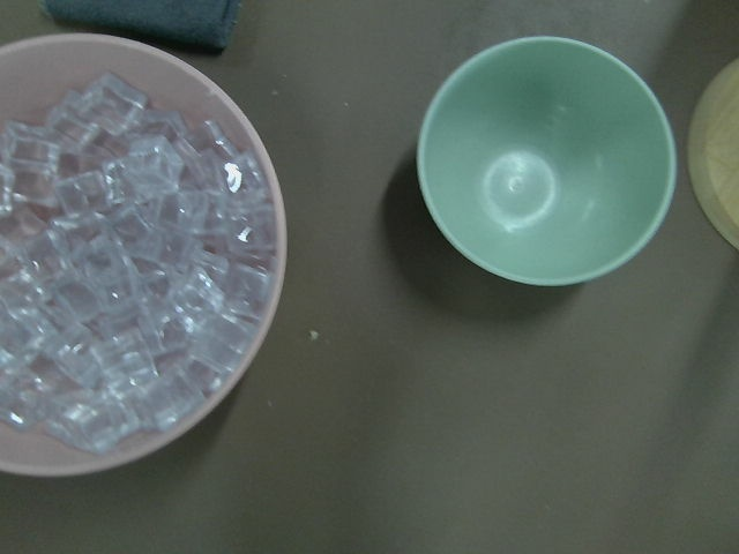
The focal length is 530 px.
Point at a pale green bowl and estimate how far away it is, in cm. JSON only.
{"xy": [547, 144], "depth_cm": 33.0}
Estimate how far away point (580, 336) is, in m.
0.33
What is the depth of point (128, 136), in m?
0.28
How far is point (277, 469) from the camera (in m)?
0.32
